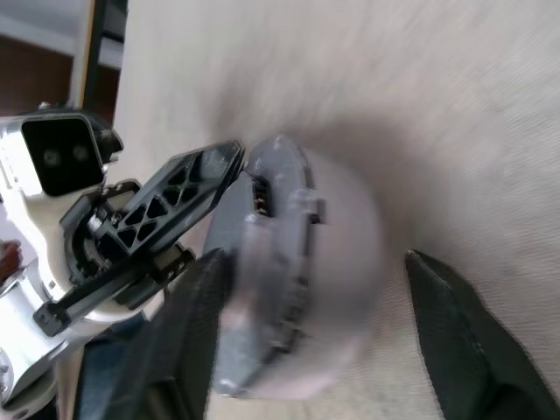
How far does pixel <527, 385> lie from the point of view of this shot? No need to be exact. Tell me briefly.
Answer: Pixel <527, 385> appears at a camera distance of 6 cm.
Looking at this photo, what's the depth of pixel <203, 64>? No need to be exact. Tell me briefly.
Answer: Seen from the camera, pixel <203, 64> lies at a depth of 30 cm.
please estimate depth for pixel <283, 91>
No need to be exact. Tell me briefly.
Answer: Pixel <283, 91> appears at a camera distance of 20 cm.
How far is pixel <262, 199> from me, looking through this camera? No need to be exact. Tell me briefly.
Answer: Pixel <262, 199> is at a depth of 11 cm.
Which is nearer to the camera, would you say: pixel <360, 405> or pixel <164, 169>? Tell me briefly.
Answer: Comparing pixel <360, 405> and pixel <164, 169>, the smaller distance from the camera belongs to pixel <360, 405>.
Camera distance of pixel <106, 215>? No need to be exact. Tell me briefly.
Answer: From where the picture was taken, pixel <106, 215> is about 17 cm away.
